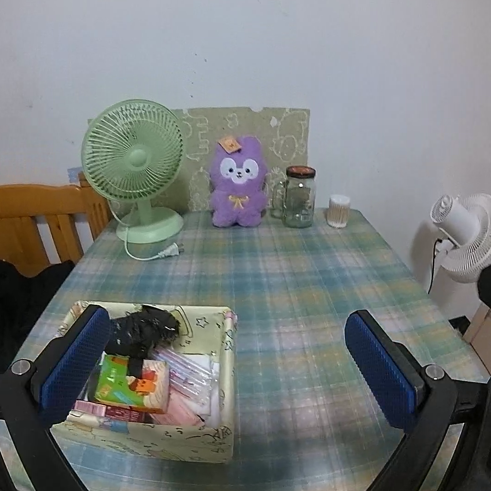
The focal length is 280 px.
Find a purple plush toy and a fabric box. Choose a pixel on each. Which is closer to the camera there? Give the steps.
Purple plush toy: pixel (238, 190), depth: about 65.9 cm
Fabric box: pixel (149, 379), depth: about 24.4 cm
Comparison: 24.4 < 65.9
Closer to the camera: fabric box
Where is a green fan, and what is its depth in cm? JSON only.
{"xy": [135, 167], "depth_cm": 51.6}
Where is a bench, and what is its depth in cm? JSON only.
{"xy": [297, 273], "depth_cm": 51.9}
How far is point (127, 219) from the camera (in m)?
0.701
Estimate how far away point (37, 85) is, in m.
0.609
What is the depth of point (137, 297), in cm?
46.9
